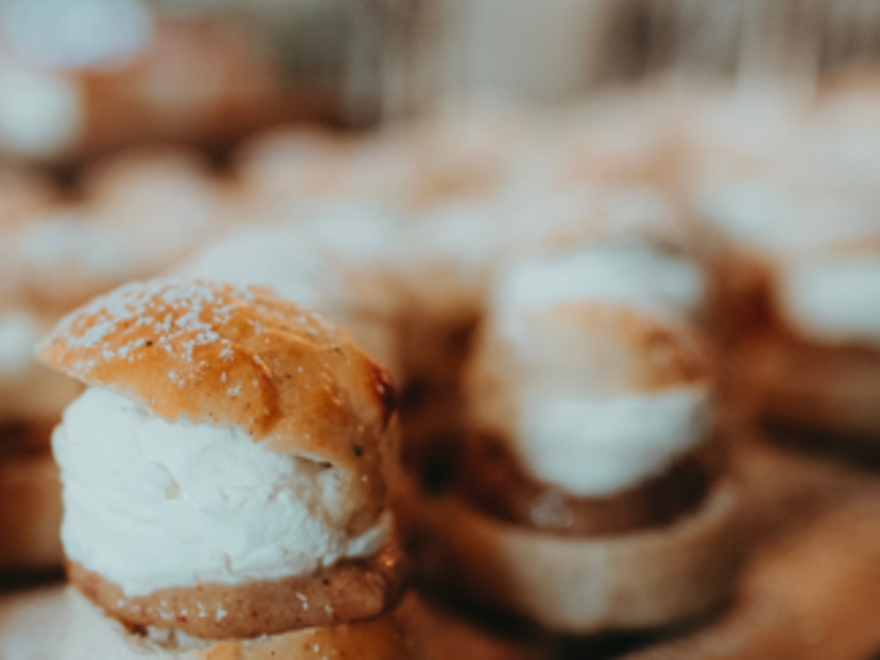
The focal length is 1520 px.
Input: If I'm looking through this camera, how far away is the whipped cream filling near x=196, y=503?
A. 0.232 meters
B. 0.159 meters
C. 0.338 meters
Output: A.
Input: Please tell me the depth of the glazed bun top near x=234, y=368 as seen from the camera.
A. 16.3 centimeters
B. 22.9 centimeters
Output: B.
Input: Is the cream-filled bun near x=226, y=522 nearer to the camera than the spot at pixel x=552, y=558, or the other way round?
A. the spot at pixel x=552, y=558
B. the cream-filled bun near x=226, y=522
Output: B.
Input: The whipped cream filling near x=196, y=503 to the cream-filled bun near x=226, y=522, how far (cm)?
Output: 0.5 centimeters
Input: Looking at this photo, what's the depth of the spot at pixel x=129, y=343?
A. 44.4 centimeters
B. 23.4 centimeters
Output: B.
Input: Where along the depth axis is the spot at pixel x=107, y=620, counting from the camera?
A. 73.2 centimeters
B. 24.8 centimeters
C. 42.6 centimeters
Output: B.
